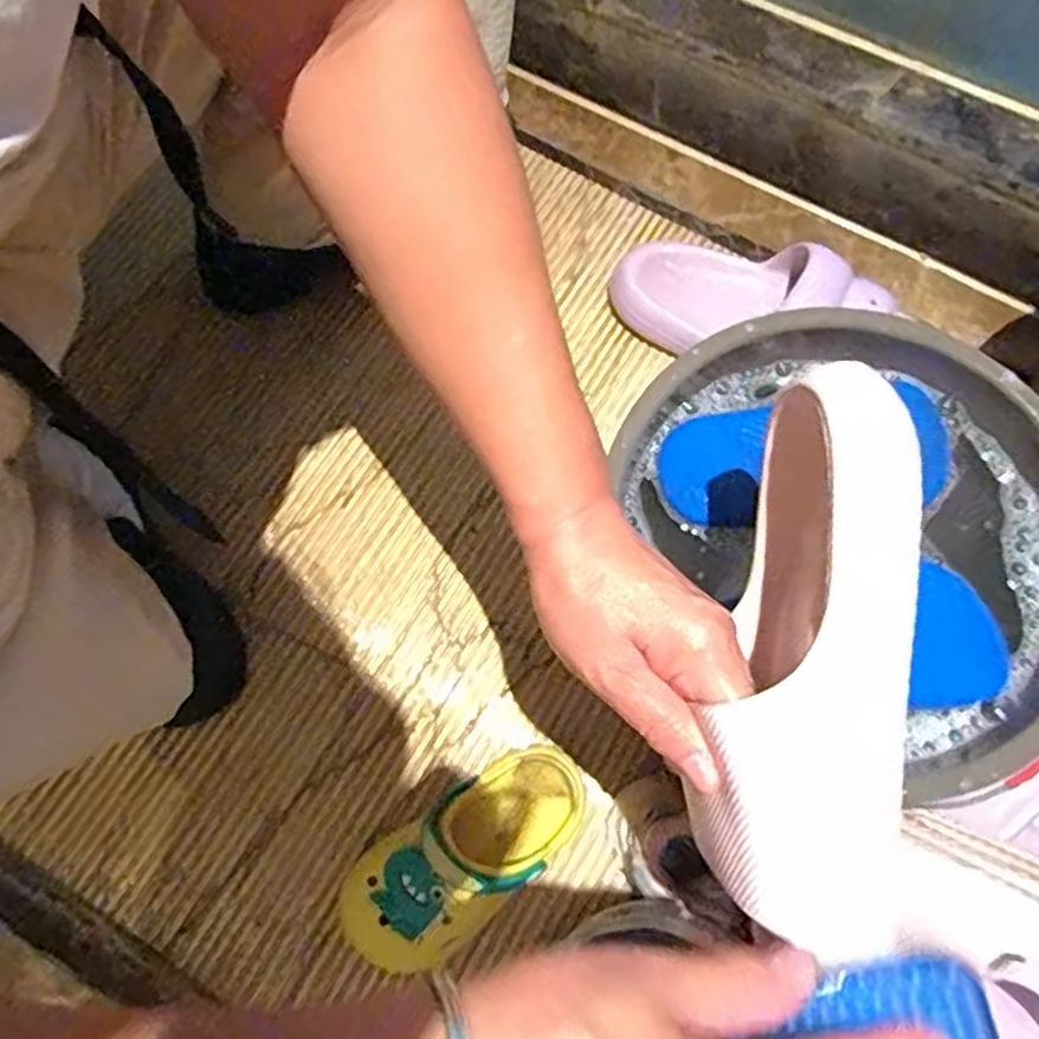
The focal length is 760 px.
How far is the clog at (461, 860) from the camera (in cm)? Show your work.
Opposite edges: (352, 948), (579, 768)
Real span: about 19.0 cm
Span in the image = sqrt((579 - 352)^2 + (948 - 768)^2) = 290 px
Distance = focal length * real span / span in the image = 760 * 19.0 / 290 = 49.8 cm
